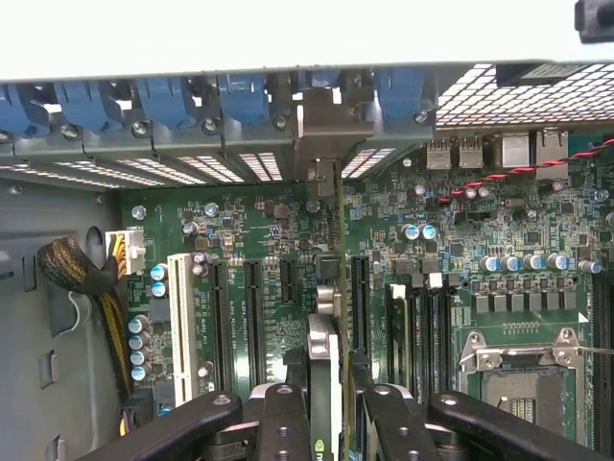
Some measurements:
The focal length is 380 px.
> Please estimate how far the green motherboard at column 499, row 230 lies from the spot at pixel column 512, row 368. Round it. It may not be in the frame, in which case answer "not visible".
8 cm
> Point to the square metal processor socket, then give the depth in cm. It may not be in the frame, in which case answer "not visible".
column 523, row 370, 22 cm
